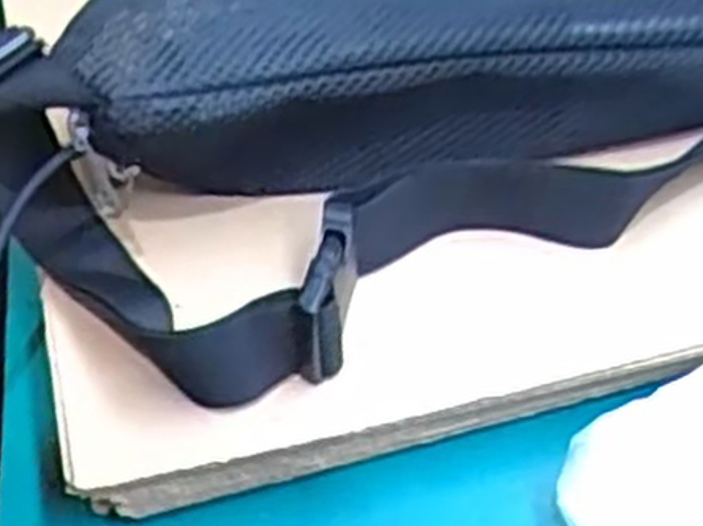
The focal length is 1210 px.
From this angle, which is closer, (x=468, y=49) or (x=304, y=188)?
(x=468, y=49)

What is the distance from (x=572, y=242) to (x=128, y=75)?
17.5 centimetres

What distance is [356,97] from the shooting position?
435 mm

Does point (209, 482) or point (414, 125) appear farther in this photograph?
point (414, 125)

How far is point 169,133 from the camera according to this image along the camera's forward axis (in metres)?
0.427

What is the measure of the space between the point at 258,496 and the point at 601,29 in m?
0.210

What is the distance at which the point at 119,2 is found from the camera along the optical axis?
46.2 cm

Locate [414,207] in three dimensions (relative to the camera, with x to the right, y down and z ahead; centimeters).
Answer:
(2.3, -2.0, 44.5)

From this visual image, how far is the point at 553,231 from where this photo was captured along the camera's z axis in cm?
46.0

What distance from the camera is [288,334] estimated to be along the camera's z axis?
0.403m

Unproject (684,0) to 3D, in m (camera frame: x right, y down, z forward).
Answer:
(0.129, -0.101, 0.469)

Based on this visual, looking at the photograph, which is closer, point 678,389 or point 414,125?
point 678,389

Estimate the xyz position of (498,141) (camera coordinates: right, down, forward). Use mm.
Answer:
(57, -47, 473)

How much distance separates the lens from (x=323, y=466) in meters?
0.418

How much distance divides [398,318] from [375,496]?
0.237 feet

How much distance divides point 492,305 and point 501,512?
85 mm

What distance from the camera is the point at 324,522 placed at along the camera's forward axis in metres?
0.416

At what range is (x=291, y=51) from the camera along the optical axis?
418 mm

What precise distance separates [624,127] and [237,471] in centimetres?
21.0

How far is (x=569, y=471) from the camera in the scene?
38.6 centimetres

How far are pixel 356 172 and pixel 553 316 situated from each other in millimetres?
94
